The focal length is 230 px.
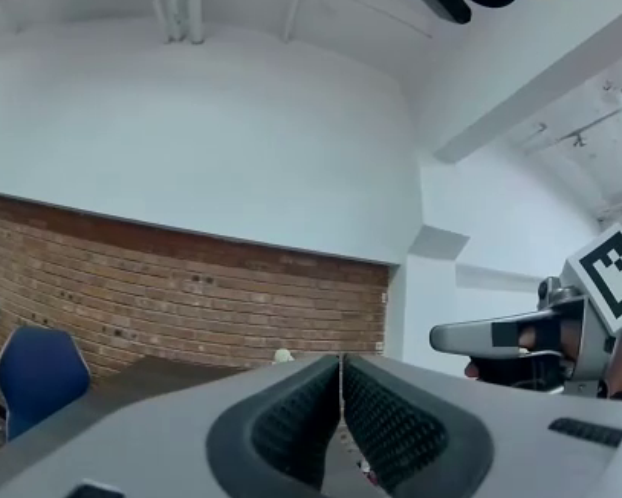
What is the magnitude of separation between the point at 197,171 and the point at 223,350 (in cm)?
102.3

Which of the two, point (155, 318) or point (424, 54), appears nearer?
point (155, 318)

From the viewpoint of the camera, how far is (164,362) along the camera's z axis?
1.089 meters

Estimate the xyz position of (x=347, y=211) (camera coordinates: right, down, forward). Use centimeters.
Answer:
(22.9, -23.7, 143.3)

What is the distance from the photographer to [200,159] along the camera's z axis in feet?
4.109

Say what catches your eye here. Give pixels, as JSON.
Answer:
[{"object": "blue chair", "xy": [35, 375]}]

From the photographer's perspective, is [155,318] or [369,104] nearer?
[155,318]

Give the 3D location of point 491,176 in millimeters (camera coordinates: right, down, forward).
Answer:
(1849, -750, 1916)

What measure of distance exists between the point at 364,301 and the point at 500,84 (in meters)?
1.583

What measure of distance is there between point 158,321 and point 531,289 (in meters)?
3.521

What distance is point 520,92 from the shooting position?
0.764 meters

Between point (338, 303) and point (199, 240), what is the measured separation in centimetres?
93.7

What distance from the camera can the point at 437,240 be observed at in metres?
1.385

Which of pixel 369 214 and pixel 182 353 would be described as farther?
pixel 369 214

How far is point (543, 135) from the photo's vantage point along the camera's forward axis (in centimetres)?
181.7

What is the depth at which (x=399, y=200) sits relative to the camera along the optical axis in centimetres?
155.1

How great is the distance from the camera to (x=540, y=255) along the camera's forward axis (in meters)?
1.980

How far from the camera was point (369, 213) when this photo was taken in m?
1.470
